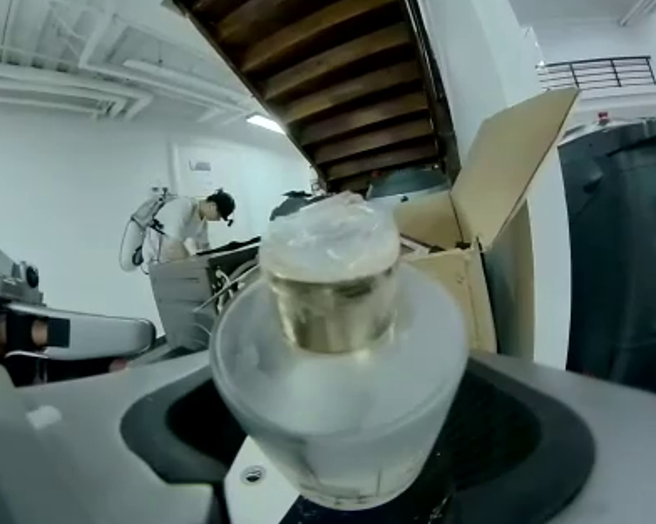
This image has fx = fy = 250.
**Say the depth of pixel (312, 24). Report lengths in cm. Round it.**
around 118 centimetres

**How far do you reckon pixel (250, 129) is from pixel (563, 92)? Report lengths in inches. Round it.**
around 150 inches

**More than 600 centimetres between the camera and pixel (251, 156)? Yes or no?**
no

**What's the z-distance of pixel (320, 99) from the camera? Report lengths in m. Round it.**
around 1.75 metres

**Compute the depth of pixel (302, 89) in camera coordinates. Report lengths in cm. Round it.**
around 168 centimetres

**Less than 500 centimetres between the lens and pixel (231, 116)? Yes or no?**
yes

